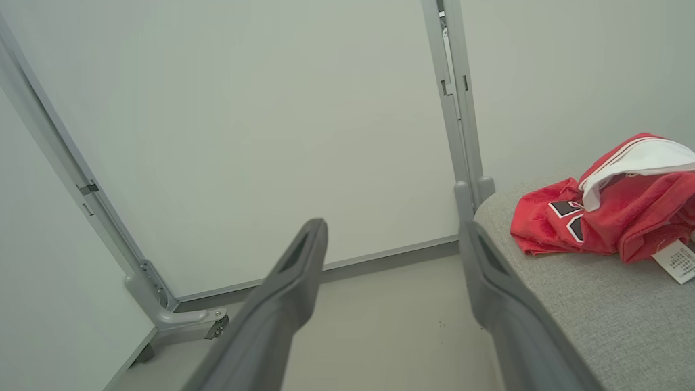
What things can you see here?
Red garment, grey fabric surface, white panels, metal frames, gripper fingers, floor
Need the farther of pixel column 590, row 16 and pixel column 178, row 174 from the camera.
Pixel column 178, row 174
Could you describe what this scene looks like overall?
Two grey gripper fingers reach into a space enclosed by plain white panels with metal frames. On the right, a crumpled red garment with white and black details lies on a grey fabric surface. The floor is a plain, light greyish colour.
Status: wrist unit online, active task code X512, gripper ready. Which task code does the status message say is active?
X512
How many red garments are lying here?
There is one red garment.
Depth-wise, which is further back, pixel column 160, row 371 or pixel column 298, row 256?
Pixel column 160, row 371
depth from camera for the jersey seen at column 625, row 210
25.3 centimetres
